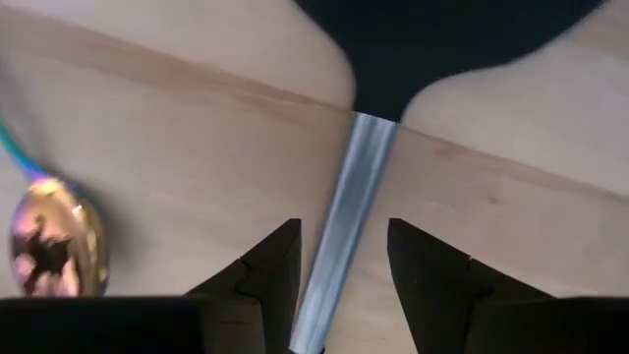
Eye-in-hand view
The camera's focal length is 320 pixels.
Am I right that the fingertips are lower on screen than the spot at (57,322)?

no

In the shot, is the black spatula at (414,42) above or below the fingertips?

above

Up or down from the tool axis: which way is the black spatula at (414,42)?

up

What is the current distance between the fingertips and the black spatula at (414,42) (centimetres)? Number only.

7.2

